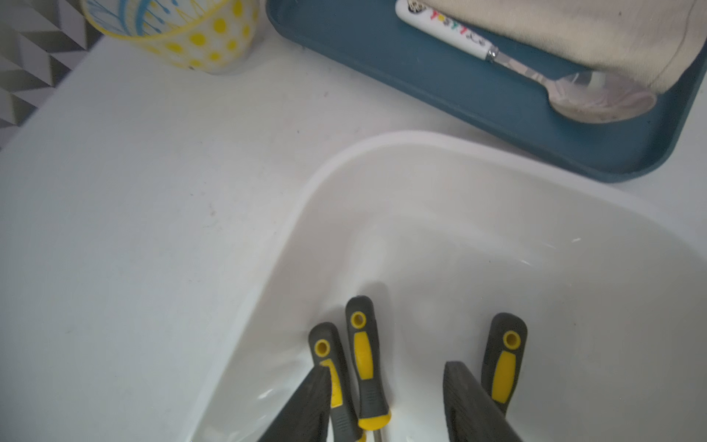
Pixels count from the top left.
<question>Does the tray at [357, 31] appear on the left or right relative to the tool tip? Use a full sentence.</question>
<answer>In the photo, the tray at [357, 31] is found to the left of the gripper.</answer>
<question>Estimate how much forward motion is left before the fingertips come level with the tray at [357, 31]. [metres] Use a full sentence.</question>
<answer>In the pointing direction, the distance still to close between the jaws and the tray at [357, 31] is 0.169m.</answer>
